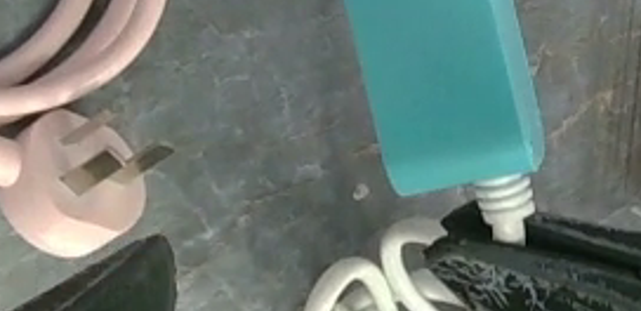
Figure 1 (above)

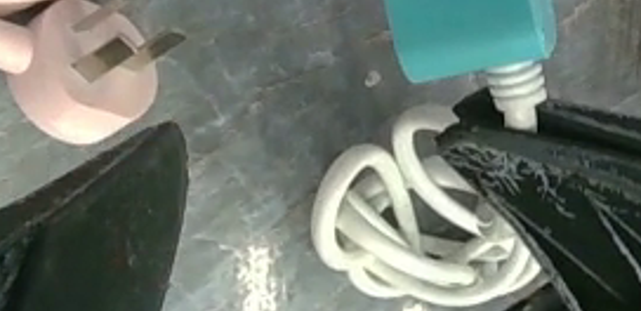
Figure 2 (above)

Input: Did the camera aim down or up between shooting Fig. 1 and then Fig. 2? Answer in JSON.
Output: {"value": "down"}
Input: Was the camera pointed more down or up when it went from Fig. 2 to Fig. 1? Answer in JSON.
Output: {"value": "up"}
